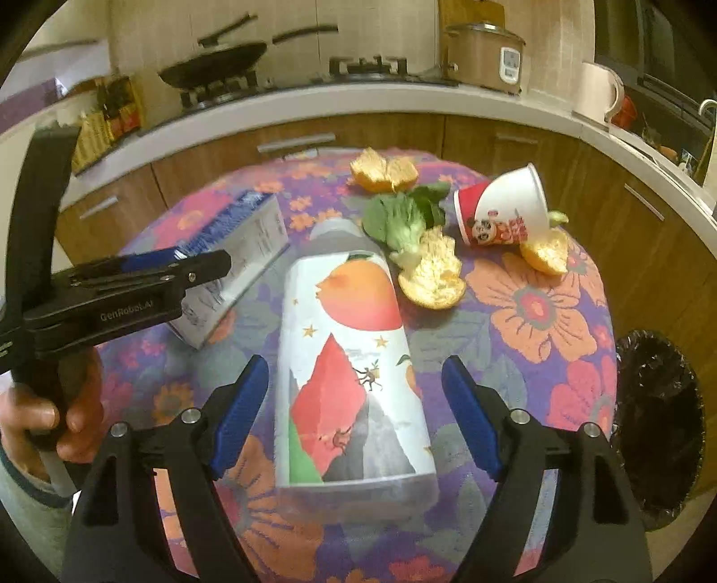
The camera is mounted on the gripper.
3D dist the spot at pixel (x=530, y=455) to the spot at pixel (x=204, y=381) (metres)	0.19
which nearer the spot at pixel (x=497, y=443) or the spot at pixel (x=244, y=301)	spot at pixel (x=497, y=443)
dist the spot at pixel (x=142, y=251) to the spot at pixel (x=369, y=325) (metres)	0.34
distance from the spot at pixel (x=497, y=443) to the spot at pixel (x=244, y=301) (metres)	0.20
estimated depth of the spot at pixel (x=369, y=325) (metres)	0.11
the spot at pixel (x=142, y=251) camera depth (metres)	0.28
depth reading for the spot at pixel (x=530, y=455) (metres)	0.05
